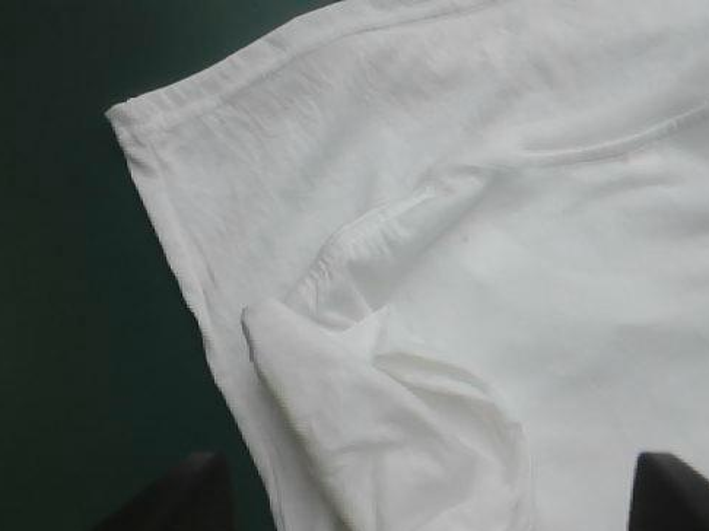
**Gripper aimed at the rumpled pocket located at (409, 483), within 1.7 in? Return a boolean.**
false

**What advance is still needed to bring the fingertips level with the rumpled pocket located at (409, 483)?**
about 5 in

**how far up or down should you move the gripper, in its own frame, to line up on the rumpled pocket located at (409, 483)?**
3 in down

